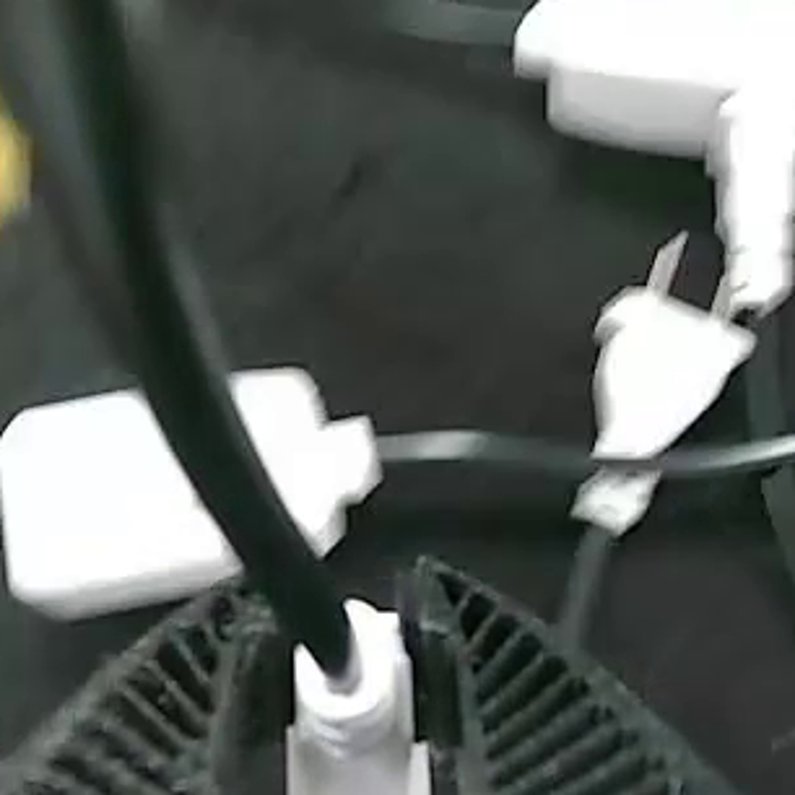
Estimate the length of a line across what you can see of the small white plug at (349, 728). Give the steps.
Physical size ≈ 1.4 cm
Edges: (287, 728), (414, 728)
Apparent size = 414 − 287 = 127 px
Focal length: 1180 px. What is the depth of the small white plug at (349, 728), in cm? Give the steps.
Depth = focal length × physical size ÷ apparent size = 1180 × 1.4 ÷ 127 = 13.0 cm
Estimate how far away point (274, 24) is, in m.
0.245
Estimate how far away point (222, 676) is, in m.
0.109
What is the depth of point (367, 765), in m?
0.125
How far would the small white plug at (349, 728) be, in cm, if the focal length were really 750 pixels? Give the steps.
Depth = focal length × physical size ÷ apparent size = 750 × 1.4 ÷ 127 = 8.3 cm
